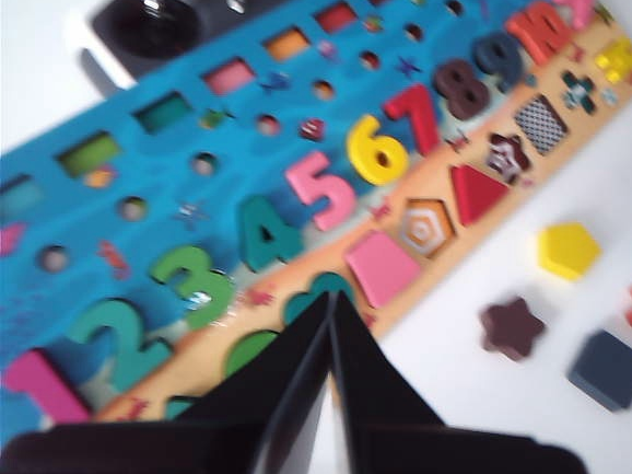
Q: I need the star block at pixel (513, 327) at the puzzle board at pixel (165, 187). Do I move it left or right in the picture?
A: left
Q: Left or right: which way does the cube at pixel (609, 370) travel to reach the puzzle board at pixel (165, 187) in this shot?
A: left
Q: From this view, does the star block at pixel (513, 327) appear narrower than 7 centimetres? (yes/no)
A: Yes
